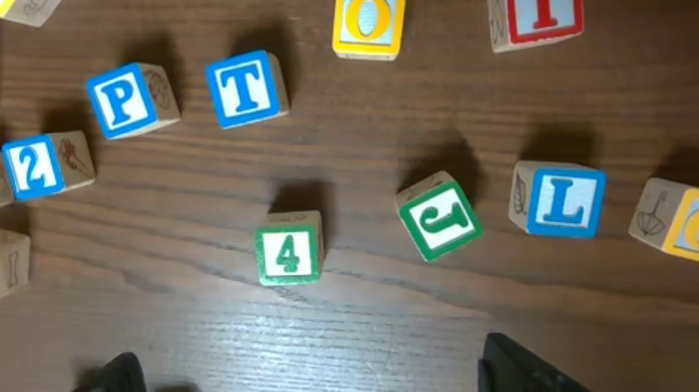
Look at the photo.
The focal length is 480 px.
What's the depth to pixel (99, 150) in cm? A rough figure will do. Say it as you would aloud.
twenty-six centimetres
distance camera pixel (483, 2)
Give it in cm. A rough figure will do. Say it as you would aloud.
twenty-four centimetres
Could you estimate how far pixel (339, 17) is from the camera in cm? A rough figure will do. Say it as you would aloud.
twenty-one centimetres
